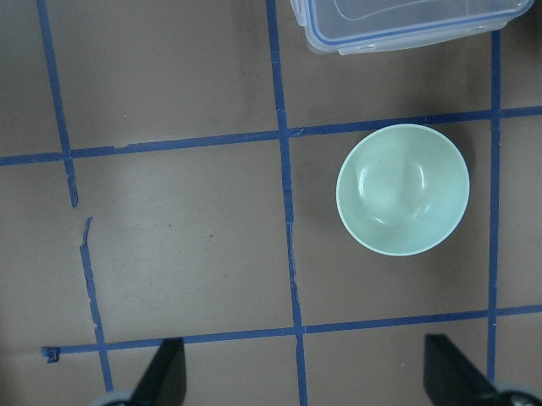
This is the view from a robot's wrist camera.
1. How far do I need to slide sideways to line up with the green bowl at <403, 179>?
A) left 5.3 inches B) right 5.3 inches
B)
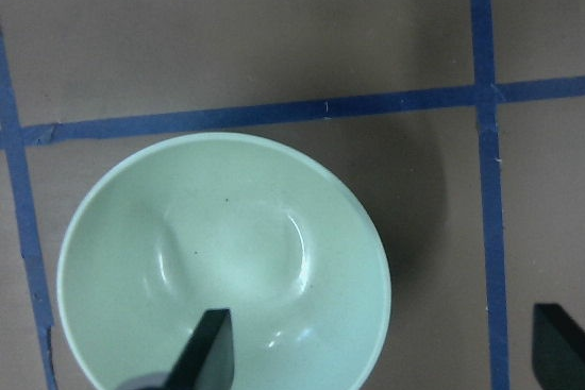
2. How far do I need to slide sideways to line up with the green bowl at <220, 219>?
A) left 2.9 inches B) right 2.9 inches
A)
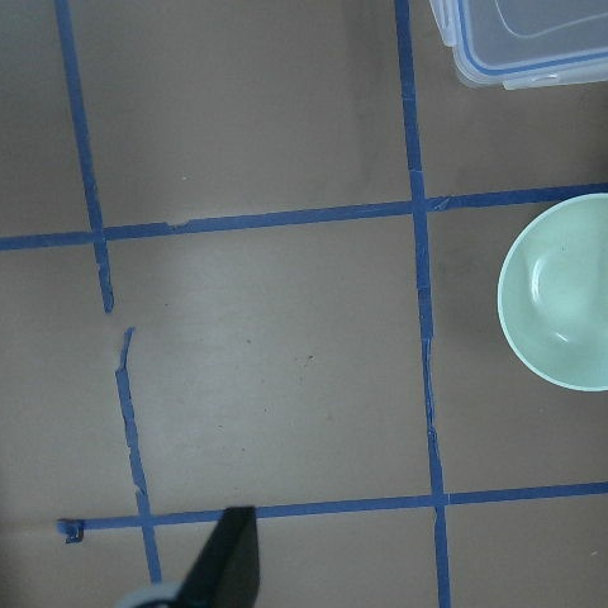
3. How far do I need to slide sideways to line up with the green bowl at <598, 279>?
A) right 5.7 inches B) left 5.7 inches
A)
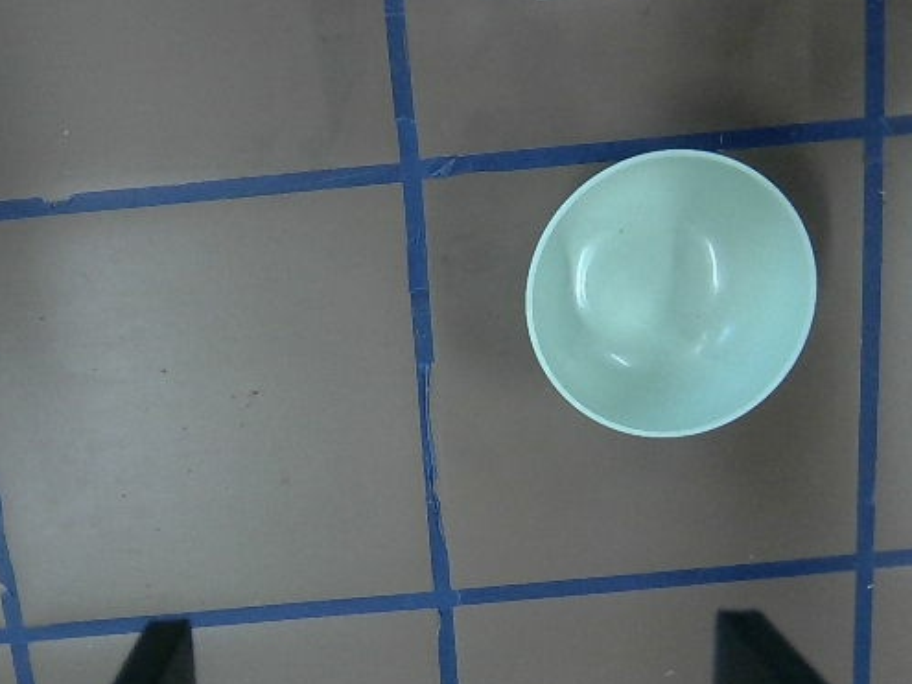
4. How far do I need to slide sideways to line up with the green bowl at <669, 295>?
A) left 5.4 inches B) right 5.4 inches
B)
